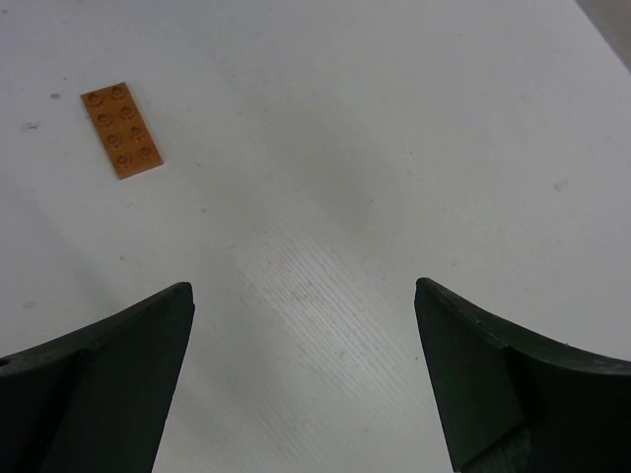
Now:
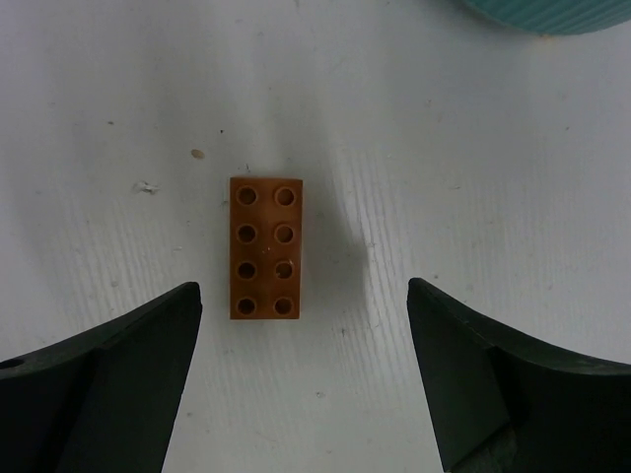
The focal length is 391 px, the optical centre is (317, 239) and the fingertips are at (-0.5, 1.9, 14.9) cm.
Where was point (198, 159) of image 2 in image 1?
[58, 99]
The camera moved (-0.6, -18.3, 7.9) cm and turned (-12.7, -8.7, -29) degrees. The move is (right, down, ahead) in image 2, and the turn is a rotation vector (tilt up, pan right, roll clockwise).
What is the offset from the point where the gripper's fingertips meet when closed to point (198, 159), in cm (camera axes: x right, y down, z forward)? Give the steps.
In image 1: (58, 99)
Lens distortion: small
Corrected for the turn = (58, 99) rotated by (12.7, 8.7, 29) degrees = (230, -98)
Disparity in y = -98 - 159 = -257 px
Pixels from centre = -98 - 239 = -337 px
Depth = (focal length * move down - pixels from centre * move ahead) / disparity = (391 * (-18.3) - (-337) * 7.9) / (-257) = (-7155.3 - (-2662.3)) / (-257) = -4493 / (-257) = 17.5 cm
Right of the camera = (x - centre x) * depth / focal length = (198 - 317) * 17.5 / 391 = -5.3 cm
Down from the camera = (y - centre y) * depth / focal length = (159 - 239) * 17.5 / 391 = -3.6 cm
Offset = (right, down, depth) - fingertips = (-5.3, -3.6, 17.5) - (-0.5, 1.9, 14.9) = (-4.8, -5.5, 2.6) cm
Between the fingers? no
